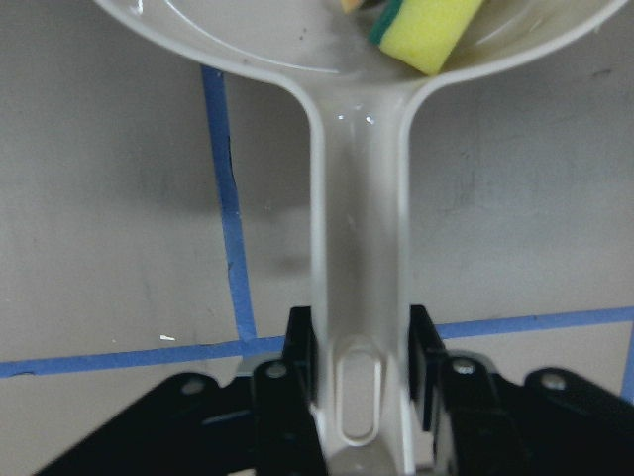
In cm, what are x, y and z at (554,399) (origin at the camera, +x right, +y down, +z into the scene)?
(5.1, 3.5, 9.9)

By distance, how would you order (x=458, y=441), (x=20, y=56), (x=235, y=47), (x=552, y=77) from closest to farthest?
1. (x=458, y=441)
2. (x=235, y=47)
3. (x=20, y=56)
4. (x=552, y=77)

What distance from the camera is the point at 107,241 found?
0.235 m

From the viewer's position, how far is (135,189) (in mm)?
231

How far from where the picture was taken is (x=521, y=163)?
24.4 cm

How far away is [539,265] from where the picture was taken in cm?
25.7

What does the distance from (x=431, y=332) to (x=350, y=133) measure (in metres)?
0.072

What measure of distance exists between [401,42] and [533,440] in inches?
5.10

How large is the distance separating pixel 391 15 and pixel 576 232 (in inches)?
6.60

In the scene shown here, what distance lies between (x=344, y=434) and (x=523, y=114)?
18.4cm

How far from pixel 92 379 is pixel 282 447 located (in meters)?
0.209

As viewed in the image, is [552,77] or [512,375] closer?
[552,77]

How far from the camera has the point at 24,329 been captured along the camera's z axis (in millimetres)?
241

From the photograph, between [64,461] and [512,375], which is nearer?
[64,461]

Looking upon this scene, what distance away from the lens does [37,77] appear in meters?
0.217

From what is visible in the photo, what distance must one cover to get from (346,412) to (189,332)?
12.0 centimetres

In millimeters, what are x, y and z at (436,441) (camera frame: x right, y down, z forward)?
(27, 48, 107)

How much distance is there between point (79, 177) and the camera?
0.747ft

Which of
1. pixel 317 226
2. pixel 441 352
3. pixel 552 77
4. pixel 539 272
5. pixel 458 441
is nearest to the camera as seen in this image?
pixel 458 441

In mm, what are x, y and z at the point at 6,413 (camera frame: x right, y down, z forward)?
(-172, 96, 249)

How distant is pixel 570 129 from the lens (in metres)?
0.242

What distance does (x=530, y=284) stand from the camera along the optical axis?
25.9 cm
